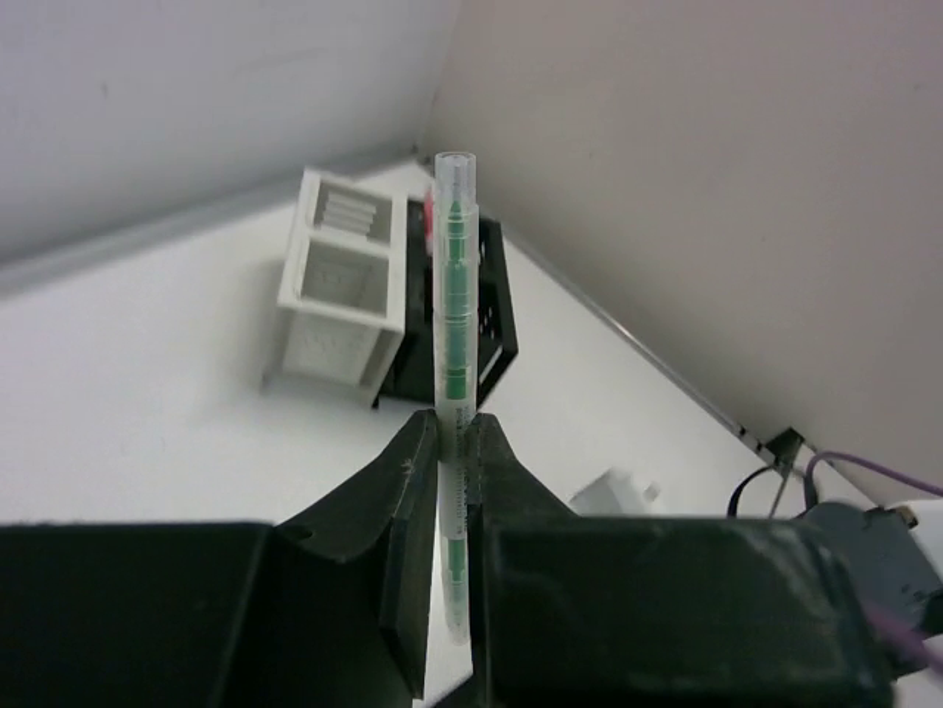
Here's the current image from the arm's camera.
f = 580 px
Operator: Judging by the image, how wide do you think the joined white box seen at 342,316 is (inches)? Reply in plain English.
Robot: Measured across, the joined white box seen at 342,316 comes to 4.1 in.
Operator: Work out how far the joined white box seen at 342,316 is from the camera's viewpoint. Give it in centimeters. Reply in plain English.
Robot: The estimated depth of the joined white box seen at 342,316 from the camera is 47.6 cm.
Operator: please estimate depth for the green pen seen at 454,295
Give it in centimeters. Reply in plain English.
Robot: From the lens, the green pen seen at 454,295 is about 12.3 cm away.
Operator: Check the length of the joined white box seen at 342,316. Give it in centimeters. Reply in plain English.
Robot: Along its longest axis, the joined white box seen at 342,316 measures 20.0 cm.
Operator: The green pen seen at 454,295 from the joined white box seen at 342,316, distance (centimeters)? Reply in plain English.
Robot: Straight-line distance, the green pen seen at 454,295 to the joined white box seen at 342,316: 36.9 cm.
